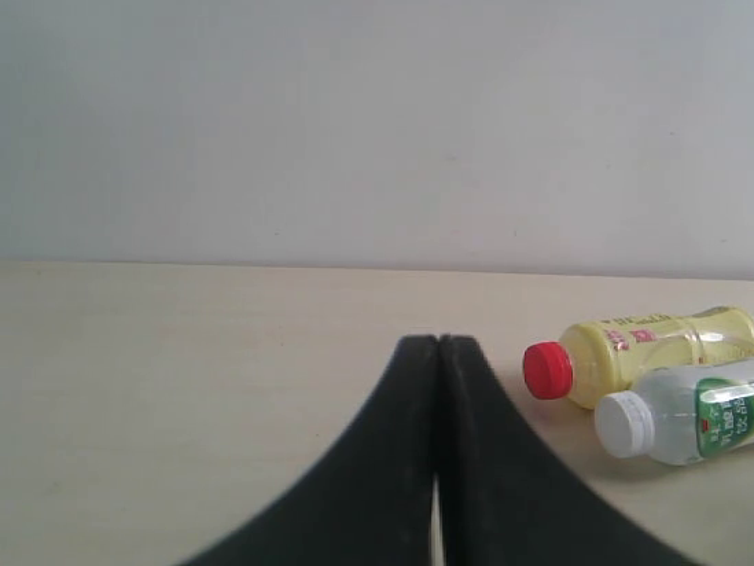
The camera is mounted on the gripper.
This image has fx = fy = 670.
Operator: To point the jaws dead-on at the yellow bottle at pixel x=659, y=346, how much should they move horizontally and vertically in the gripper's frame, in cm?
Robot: right 16.5, down 20.5
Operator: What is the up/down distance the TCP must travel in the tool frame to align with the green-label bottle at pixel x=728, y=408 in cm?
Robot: down 20.9
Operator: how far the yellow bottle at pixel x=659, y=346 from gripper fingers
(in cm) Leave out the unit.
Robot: 42.8
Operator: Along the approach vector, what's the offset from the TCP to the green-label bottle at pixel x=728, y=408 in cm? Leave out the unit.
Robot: 27.0
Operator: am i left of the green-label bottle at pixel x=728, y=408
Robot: Yes.
